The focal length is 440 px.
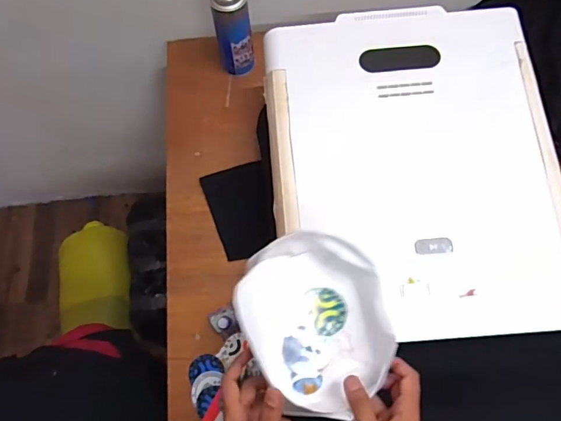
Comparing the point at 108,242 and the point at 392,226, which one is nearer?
the point at 392,226

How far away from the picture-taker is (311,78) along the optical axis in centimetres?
68.4

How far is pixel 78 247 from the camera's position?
1393 millimetres

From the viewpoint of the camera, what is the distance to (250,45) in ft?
2.83

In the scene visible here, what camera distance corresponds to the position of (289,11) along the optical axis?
2.813ft

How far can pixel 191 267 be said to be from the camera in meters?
0.74

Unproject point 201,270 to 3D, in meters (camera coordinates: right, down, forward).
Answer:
(-0.135, 0.104, 0.742)

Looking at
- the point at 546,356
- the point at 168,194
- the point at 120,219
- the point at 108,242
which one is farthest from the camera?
the point at 120,219

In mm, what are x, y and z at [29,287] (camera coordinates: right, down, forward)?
(-910, 281, 1560)

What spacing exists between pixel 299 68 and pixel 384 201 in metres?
0.24

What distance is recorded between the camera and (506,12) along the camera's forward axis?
2.397 feet

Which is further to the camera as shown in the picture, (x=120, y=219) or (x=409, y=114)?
(x=120, y=219)

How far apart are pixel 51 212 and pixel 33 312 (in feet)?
1.27

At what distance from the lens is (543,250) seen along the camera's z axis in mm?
579

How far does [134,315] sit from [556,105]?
1.17m

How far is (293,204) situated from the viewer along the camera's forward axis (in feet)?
2.02

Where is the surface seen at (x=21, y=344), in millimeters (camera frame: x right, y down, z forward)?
(-890, 461, 1460)

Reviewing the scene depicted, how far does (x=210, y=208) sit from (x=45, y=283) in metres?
1.06

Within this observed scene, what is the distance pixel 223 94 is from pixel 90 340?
23.05 inches

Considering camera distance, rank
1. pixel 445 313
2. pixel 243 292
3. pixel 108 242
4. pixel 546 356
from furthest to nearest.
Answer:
pixel 108 242 → pixel 546 356 → pixel 445 313 → pixel 243 292

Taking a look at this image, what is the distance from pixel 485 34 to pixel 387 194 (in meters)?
0.31

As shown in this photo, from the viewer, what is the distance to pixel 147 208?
140.9 cm

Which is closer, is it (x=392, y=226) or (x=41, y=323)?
(x=392, y=226)
